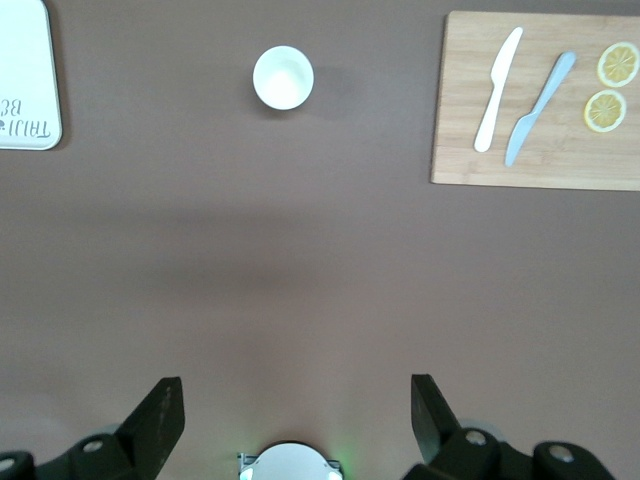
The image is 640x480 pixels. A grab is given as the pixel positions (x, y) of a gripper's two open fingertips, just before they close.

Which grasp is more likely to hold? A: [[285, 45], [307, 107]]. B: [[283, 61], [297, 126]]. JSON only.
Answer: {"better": "A", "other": "finger_hits_object"}

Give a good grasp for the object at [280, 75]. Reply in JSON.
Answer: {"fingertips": [[253, 90], [313, 62]]}

